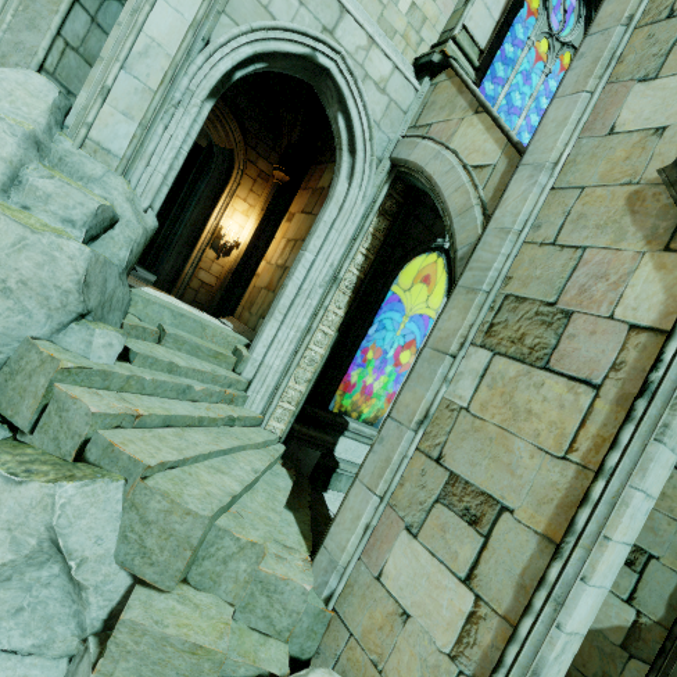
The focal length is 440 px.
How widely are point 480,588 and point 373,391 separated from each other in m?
8.67

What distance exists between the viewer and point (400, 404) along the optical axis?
535cm

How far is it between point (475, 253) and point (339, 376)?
449 cm

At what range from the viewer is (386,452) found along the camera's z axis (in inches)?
205

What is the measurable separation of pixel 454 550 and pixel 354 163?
6.36 meters

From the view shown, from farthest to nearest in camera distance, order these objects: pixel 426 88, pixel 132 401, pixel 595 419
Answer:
pixel 426 88
pixel 132 401
pixel 595 419

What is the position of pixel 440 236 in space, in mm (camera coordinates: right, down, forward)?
(2230, -2213, 9716)

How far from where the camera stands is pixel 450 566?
4126mm

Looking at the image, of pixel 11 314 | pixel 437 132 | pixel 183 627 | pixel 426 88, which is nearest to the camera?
pixel 183 627

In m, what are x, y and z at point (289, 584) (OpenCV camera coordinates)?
(-0.53, 2.68, 4.75)

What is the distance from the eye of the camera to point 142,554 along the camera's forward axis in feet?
14.2

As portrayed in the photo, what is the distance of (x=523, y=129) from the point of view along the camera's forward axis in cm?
1251

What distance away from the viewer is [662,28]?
4.80 metres

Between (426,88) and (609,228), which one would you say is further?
(426,88)

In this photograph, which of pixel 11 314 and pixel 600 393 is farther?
pixel 11 314

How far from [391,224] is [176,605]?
21.8 feet

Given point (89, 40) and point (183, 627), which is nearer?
point (183, 627)

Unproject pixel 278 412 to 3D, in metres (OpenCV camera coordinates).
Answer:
(-1.08, 1.35, 8.00)

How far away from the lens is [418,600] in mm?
4228

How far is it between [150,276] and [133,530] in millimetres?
13523

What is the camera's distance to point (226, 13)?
20.7ft

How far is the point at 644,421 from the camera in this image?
3.44m

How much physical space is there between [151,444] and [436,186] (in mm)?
5286
